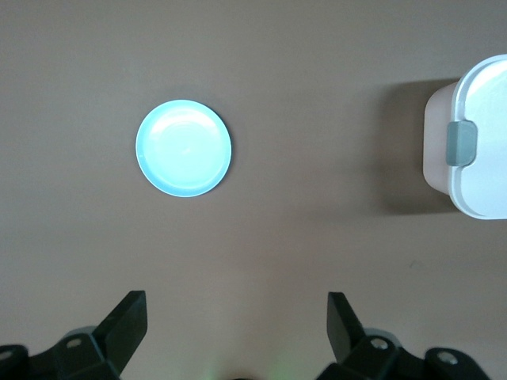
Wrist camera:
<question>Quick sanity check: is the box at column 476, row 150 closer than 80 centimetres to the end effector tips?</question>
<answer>yes</answer>
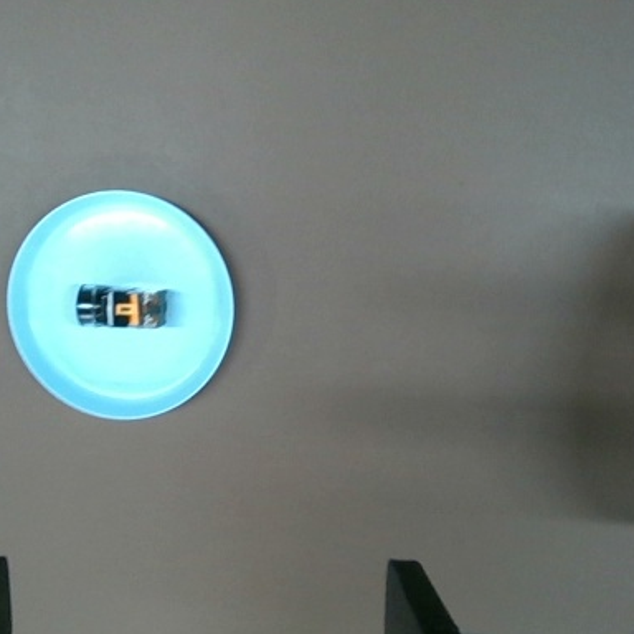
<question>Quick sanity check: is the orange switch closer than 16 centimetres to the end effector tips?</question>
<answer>no</answer>
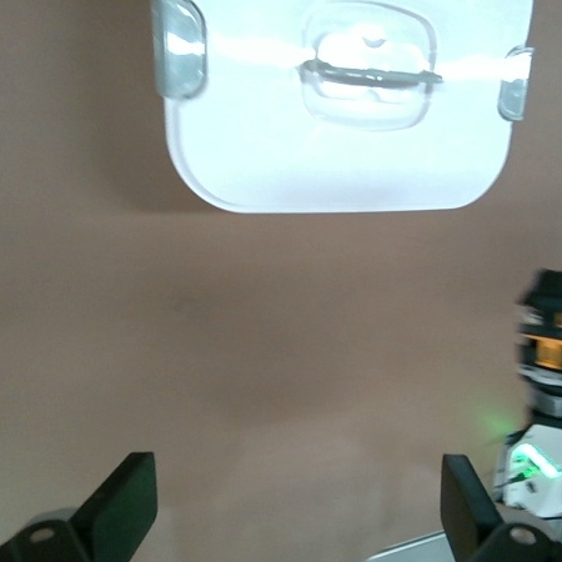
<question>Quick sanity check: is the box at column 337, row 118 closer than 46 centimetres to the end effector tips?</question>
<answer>yes</answer>
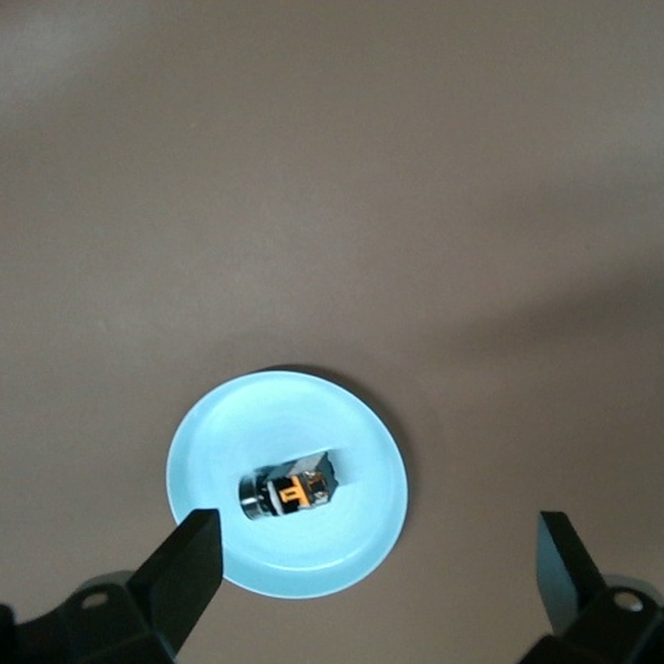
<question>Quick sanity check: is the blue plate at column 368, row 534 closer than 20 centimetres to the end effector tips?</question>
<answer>no</answer>
